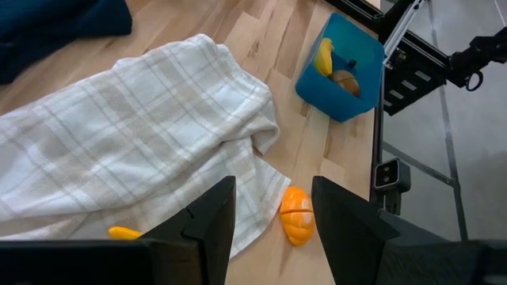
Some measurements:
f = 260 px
(1) How far left/right must the TCP travel to sit in line with the dark navy cloth at (43, 24)? Measure in centimetres. Tell me briefly.
Solution: Roughly 25.7 centimetres to the left.
(2) Gripper-frame vertical error to the dark navy cloth at (43, 24)? Measure in centimetres. Tell me briefly.
Solution: Just 8.6 centimetres up.
(3) how far to the checked cloth at (119, 147) from the fingertips
Measure in centimetres. Answer in a sentence.
Solution: Distance is 22.6 centimetres.
(4) please estimate depth for the dark navy cloth at (43, 24)
Measure in centimetres. Tell me briefly.
Solution: Maybe 29.4 centimetres.
